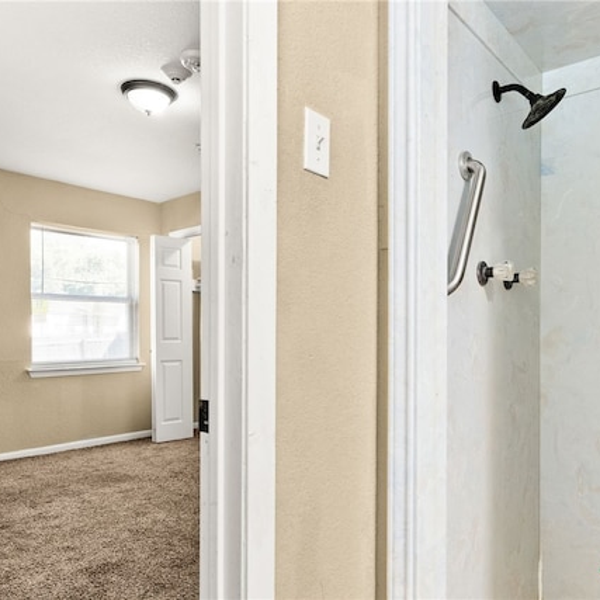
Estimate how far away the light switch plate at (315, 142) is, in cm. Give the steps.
Edge pixels: (316, 111), (315, 174)
Physical size ≈ 11.5 cm
Size in pixels = √((316 - 315)² + (174 - 111)²) = 63 px
Focal length ≈ 510 px
Distance from the camera = focal length · physical size / size in pixels = 510 · 11.5 / 63 = 93.1 cm
